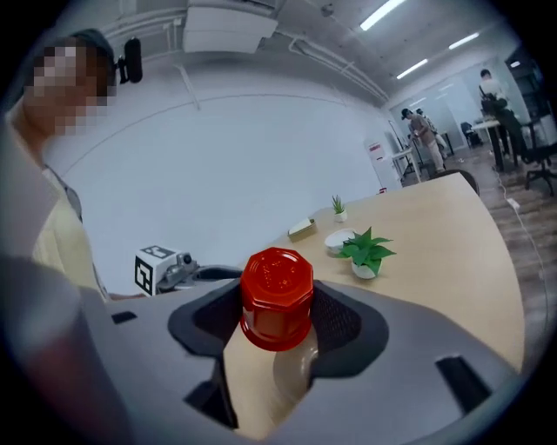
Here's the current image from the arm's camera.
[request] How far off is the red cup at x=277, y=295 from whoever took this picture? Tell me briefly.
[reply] Around 73mm.
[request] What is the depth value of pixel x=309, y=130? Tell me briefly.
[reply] About 1362mm from the camera.
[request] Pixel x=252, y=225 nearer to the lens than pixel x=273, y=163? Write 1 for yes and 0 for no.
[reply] 1
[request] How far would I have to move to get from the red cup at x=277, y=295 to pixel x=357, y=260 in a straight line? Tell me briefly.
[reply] Roughly 189mm in a straight line.
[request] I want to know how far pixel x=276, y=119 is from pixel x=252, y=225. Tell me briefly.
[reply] Estimated: 1132mm.
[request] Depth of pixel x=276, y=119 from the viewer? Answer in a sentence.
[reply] Pixel x=276, y=119 sits about 1184mm away.
